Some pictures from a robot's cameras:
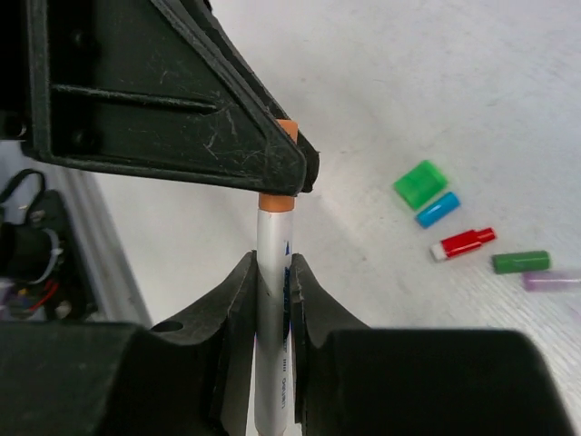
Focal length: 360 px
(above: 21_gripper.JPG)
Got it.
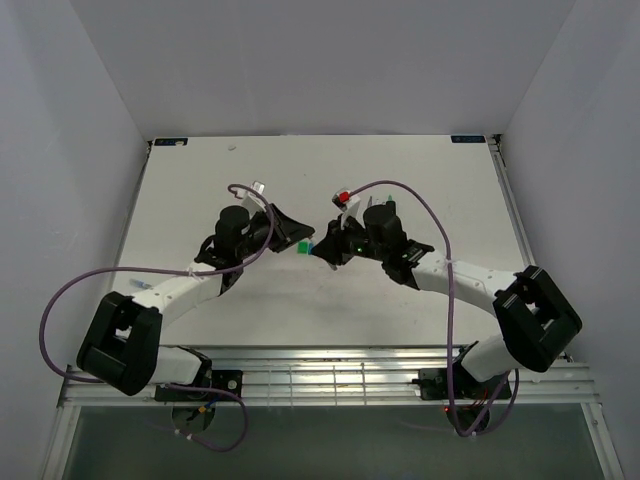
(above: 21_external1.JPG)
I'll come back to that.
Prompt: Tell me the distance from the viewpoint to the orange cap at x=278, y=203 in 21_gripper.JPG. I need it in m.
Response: It's roughly 0.125 m from the lens.

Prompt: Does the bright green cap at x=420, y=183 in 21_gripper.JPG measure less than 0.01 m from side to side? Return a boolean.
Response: False

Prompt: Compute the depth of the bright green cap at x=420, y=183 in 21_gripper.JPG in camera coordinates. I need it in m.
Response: 0.262 m from the camera.

